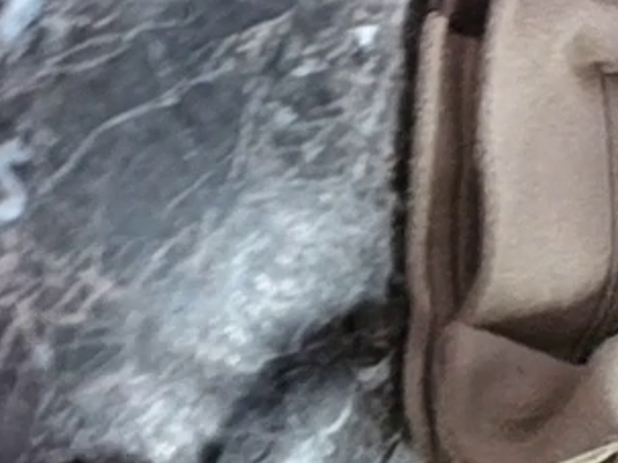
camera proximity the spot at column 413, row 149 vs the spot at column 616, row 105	spot at column 413, row 149
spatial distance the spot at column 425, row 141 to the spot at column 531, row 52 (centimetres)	3
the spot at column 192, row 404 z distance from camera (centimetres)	10
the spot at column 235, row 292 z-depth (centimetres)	11
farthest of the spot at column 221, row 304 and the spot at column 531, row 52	spot at column 531, row 52
